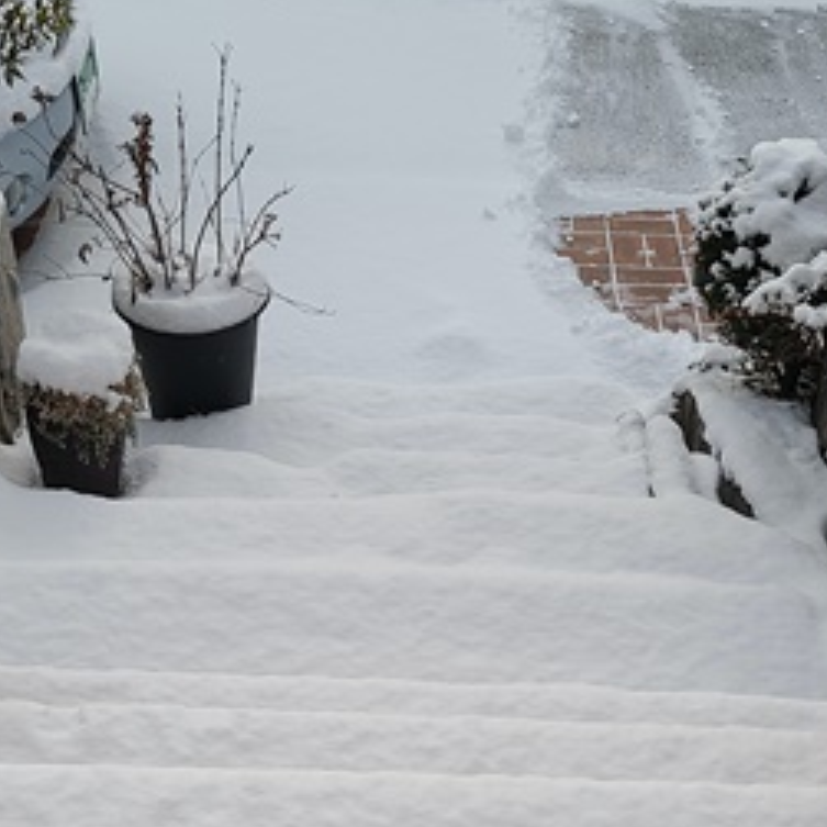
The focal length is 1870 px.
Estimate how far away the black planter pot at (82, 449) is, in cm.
491.8
